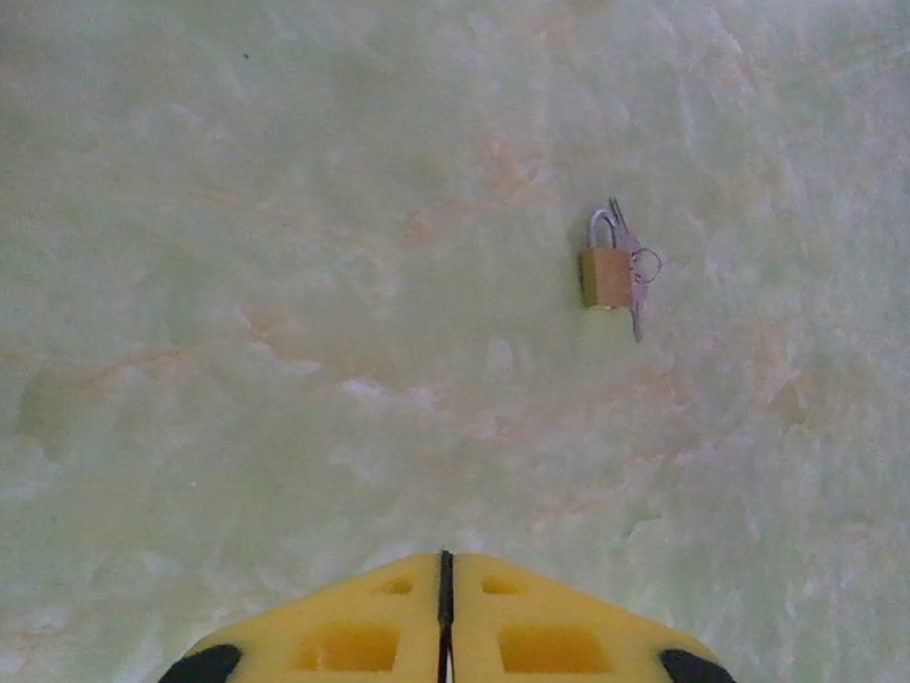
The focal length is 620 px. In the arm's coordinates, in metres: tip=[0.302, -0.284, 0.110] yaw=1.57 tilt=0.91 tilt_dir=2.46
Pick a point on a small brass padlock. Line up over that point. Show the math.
Small brass padlock: at (607, 279)
Where the gripper would land: (232, 499)
Offset right in the picture: about 0.147 m
Offset up in the picture: about 0.084 m
Picture right, in the arm's axes = (cos(yaw), sin(yaw)) = (cos(1.57), sin(1.57)) = (0.001, 1.000)
Picture up, in the arm's axes = (-sin(yaw), cos(yaw)) = (-1.000, 0.001)
Move = offset right * picture right + offset up * picture up = 0.147 * (0.001, 1.000) + 0.084 * (-1.000, 0.001) = (-0.084, 0.147) m
Goal = tip + move = (0.302, -0.284) + (-0.084, 0.147) = (0.218, -0.137) m
Length of the move = sqrt((-0.084)^2 + 0.147^2) = 0.169 m
Lined up to begin with (within 0.02 m)? 0.169 >= 0.02, so no
